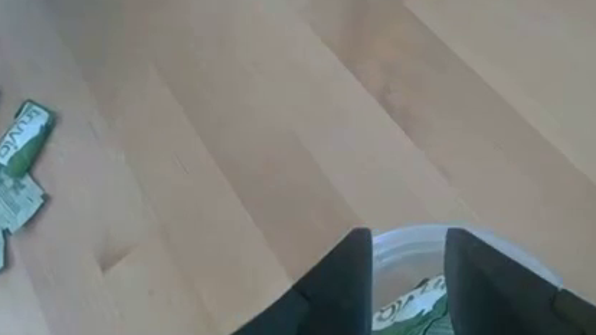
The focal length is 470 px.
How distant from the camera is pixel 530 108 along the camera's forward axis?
0.704 feet

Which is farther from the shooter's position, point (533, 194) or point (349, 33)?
point (349, 33)

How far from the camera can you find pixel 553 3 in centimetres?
22.6

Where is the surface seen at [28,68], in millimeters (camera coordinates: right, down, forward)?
(-198, -73, 372)

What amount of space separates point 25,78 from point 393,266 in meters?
0.32

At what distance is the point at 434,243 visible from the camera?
0.572ft

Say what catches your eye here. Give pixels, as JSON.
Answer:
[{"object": "clear round cup", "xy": [390, 245]}]

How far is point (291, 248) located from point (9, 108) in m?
0.25

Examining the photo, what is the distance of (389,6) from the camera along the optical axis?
0.867 feet

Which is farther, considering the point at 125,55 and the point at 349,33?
the point at 125,55

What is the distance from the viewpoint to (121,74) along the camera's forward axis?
0.33m

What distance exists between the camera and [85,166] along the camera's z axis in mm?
319

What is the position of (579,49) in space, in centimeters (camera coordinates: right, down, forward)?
(13.7, -5.8, 21.3)

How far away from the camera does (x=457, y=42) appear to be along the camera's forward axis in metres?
0.24

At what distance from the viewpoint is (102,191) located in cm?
30.6

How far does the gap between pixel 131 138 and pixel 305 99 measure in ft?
0.39

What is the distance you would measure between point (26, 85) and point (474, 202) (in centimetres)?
32.8

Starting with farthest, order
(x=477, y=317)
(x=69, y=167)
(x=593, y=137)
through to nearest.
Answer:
(x=69, y=167)
(x=593, y=137)
(x=477, y=317)
